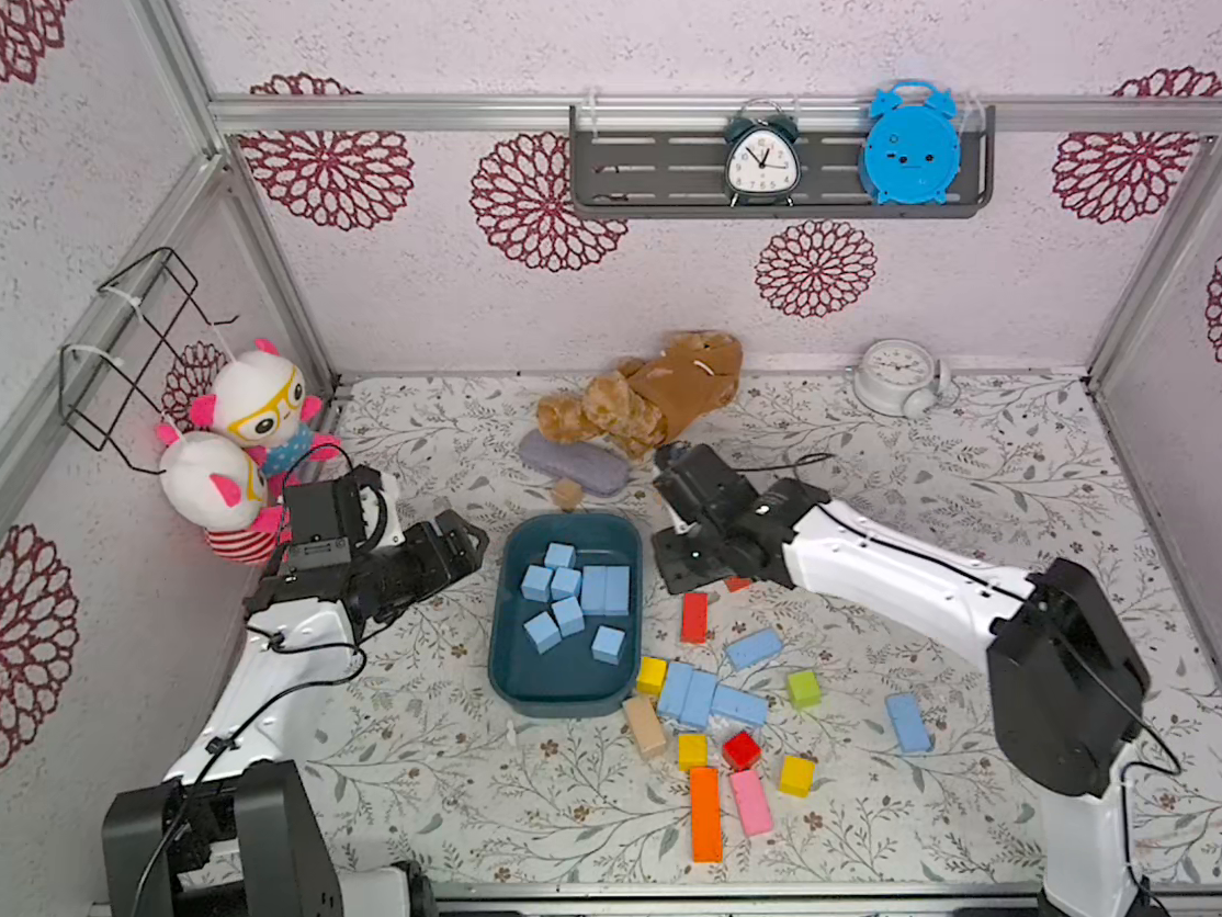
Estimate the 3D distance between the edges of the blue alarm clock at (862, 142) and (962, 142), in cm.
10.9
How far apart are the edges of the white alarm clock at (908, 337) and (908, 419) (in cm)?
13.6
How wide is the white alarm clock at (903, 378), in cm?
14.3
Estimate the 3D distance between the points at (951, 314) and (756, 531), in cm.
72.0
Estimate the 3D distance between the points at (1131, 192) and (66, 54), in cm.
118.8
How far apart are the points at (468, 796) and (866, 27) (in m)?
0.926
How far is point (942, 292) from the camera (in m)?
1.175
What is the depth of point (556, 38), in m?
0.899
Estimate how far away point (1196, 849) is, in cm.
82.0
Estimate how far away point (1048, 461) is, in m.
1.140
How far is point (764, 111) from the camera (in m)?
0.942
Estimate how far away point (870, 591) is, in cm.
60.0
